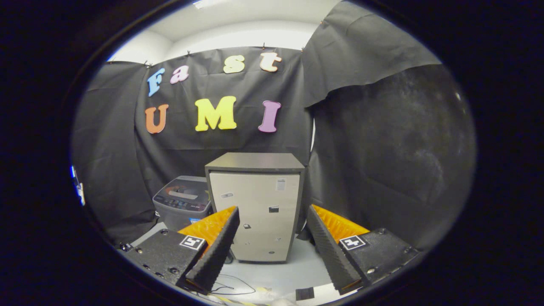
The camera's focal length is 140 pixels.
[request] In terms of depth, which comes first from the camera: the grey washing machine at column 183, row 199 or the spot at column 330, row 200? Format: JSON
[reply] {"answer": "grey washing machine at column 183, row 199"}
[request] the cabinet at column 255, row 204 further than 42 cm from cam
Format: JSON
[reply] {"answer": true}
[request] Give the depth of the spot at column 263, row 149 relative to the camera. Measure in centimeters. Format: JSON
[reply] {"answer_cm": 114.4}
